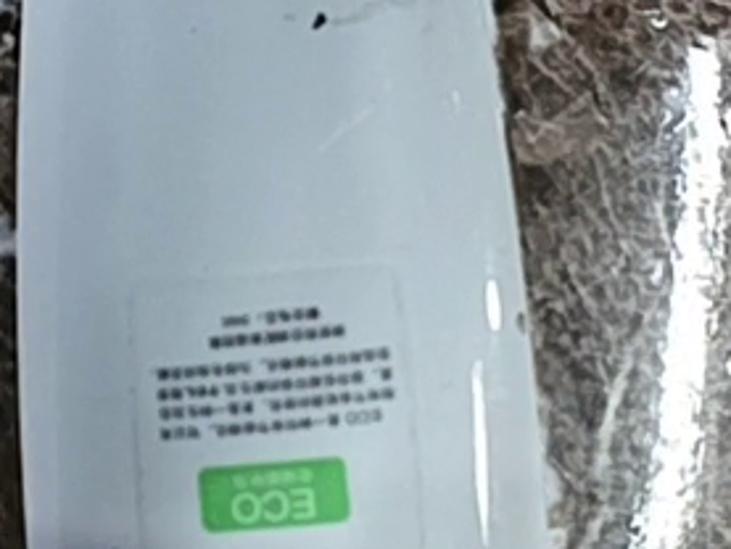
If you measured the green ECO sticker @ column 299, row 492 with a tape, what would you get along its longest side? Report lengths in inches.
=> about 0.6 inches
